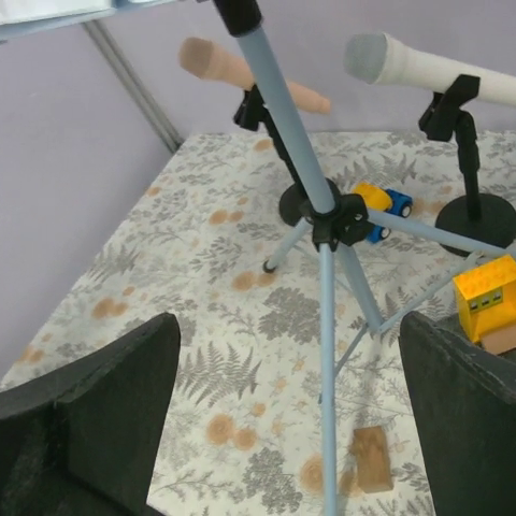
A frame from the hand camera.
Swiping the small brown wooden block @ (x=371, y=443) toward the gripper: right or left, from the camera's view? left
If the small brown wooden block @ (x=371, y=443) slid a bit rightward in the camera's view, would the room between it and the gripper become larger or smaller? larger
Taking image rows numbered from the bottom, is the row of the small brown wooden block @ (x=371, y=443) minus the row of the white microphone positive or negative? negative
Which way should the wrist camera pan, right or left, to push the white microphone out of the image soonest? left
